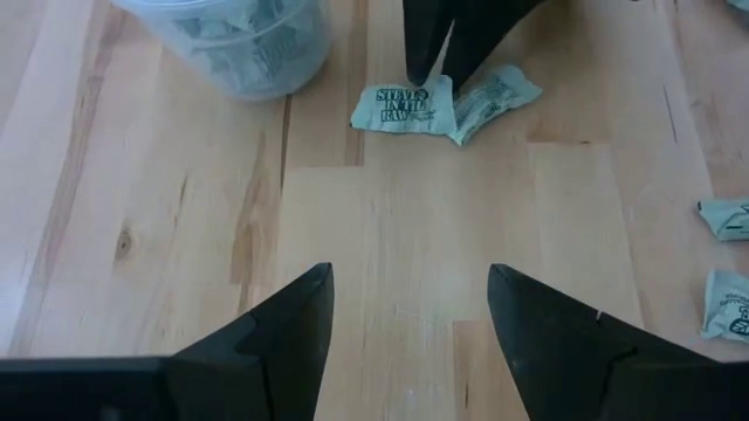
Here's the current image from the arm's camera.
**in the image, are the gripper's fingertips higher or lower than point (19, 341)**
Higher

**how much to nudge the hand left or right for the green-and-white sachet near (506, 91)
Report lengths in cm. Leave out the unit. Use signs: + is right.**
6.1

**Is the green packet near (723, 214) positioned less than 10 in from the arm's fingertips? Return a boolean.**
True

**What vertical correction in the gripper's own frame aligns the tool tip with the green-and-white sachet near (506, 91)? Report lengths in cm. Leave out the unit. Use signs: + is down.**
-4.9

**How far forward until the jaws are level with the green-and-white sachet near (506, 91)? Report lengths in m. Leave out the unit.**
0.125

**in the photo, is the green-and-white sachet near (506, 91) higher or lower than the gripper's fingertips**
Higher

